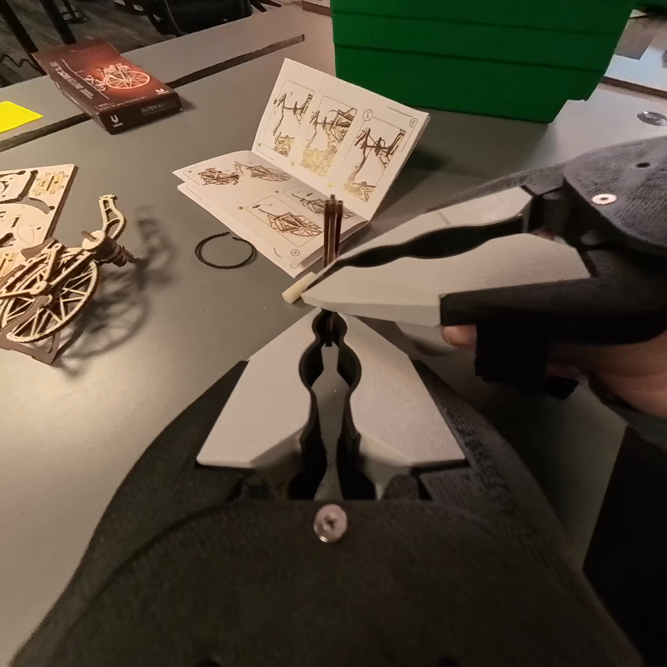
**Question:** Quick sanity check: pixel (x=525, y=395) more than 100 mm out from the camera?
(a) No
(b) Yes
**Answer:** (b) Yes

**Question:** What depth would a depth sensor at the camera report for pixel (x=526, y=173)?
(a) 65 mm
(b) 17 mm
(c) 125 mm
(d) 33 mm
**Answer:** (c) 125 mm

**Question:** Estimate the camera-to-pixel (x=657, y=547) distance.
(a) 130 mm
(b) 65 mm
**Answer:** (a) 130 mm

